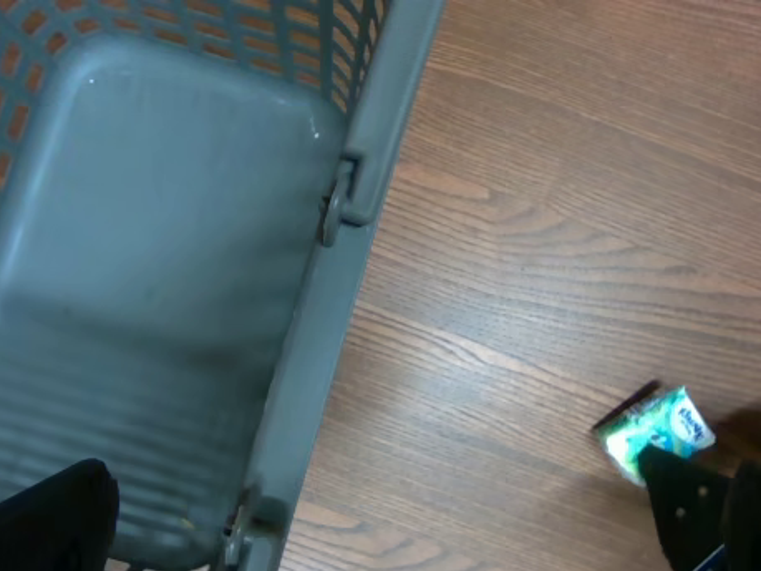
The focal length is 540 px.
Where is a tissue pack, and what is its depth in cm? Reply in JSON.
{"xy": [657, 427], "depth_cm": 41.0}
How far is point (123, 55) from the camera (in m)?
0.408
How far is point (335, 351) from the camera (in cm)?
15.7
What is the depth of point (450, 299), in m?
0.435
